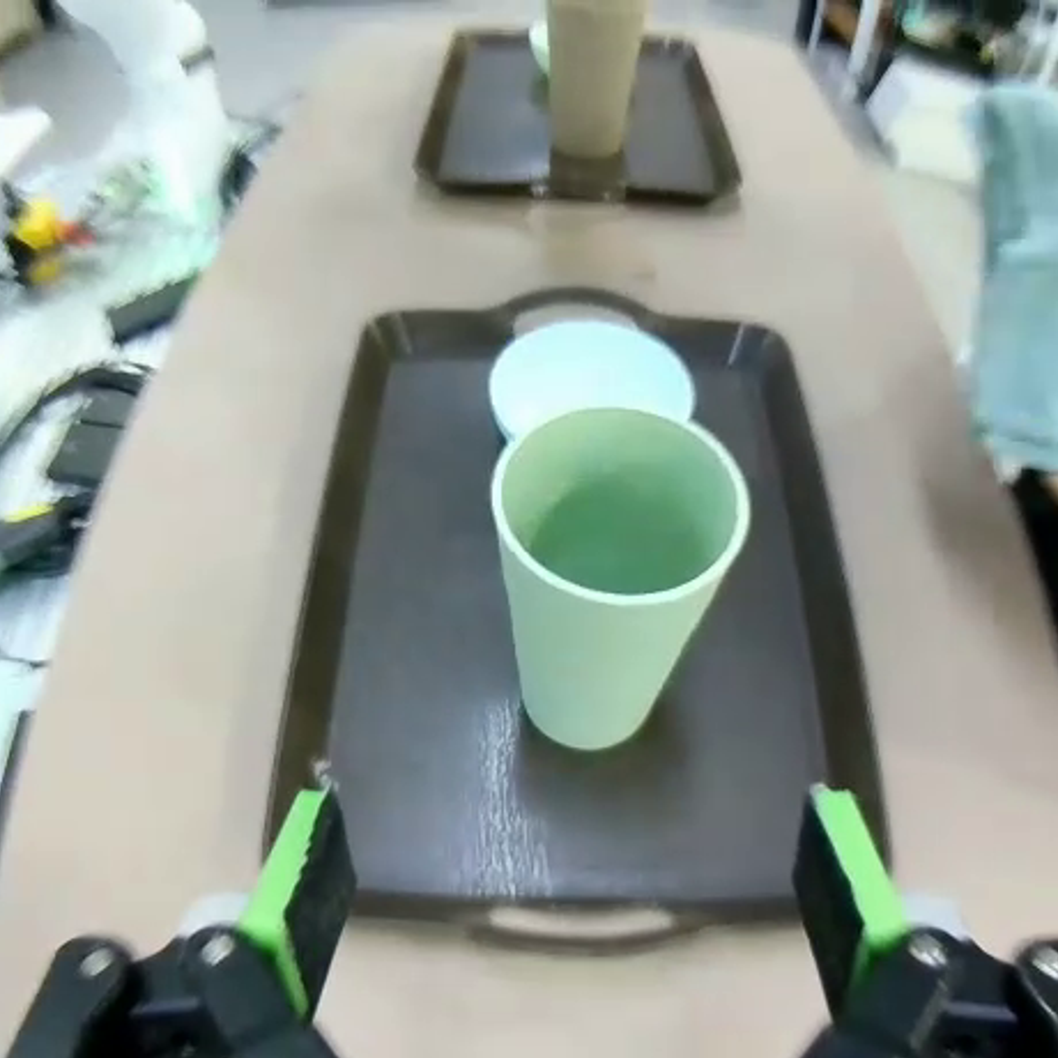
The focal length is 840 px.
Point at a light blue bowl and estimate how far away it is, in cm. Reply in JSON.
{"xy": [564, 366], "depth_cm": 46.7}
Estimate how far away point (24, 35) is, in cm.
315.4
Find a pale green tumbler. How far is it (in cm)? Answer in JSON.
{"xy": [622, 507], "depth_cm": 34.3}
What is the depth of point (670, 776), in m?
0.40
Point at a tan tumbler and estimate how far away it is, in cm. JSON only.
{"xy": [594, 35], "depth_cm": 58.0}
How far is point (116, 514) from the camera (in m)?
0.48
